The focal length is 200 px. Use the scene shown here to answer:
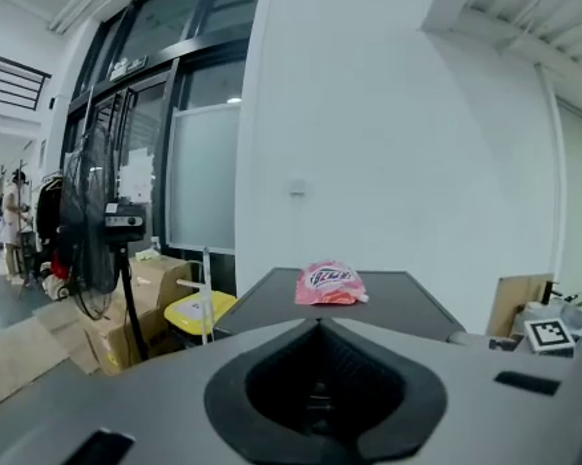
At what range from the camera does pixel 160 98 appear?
64.99 inches

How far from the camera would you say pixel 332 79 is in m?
0.99

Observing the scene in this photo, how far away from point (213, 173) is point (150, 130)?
0.94 m

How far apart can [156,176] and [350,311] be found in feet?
6.34

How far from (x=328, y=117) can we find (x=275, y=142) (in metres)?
0.34

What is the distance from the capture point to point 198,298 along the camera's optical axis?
1199 mm

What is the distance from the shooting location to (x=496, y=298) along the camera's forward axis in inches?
34.73

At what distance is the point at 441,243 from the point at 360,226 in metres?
0.50

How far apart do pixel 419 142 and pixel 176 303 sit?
171.4 centimetres

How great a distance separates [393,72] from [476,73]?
1.990 feet

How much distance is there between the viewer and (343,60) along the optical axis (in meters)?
0.95

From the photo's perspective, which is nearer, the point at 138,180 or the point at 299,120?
the point at 299,120

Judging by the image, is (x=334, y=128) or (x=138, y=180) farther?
(x=138, y=180)

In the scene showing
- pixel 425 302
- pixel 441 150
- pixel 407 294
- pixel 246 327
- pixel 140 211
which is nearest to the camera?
pixel 246 327

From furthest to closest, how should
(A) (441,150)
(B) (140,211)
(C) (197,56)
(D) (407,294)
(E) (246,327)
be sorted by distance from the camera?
(C) (197,56) → (A) (441,150) → (B) (140,211) → (D) (407,294) → (E) (246,327)

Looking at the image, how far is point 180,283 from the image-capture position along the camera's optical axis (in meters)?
0.86

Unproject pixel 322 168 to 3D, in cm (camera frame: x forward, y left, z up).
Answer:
(107.6, -17.0, 36.3)

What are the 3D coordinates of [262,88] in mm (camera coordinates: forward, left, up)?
(1091, 201, 899)

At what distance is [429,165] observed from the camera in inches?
36.46

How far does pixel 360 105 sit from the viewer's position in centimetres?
97.4

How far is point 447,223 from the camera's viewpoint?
3.086ft

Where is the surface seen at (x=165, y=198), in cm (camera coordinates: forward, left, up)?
(171.7, 116.5, 30.1)

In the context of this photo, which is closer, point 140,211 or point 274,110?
point 140,211
